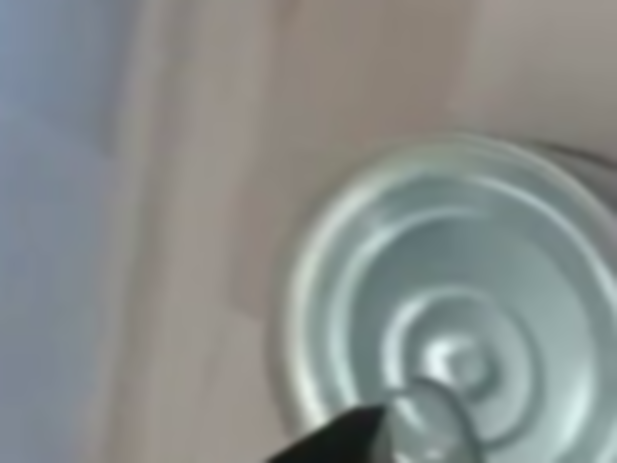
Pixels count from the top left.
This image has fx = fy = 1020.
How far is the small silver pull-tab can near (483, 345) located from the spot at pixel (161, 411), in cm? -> 12 cm
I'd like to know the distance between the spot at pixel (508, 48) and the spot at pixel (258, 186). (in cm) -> 7 cm
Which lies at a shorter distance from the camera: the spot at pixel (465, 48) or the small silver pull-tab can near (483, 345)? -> The small silver pull-tab can near (483, 345)
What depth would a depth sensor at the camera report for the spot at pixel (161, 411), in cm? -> 28 cm
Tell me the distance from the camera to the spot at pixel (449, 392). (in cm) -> 19 cm
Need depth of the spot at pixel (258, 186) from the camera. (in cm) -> 25 cm
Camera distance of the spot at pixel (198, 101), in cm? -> 26 cm
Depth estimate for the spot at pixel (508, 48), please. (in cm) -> 21 cm
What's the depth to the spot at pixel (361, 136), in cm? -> 23 cm
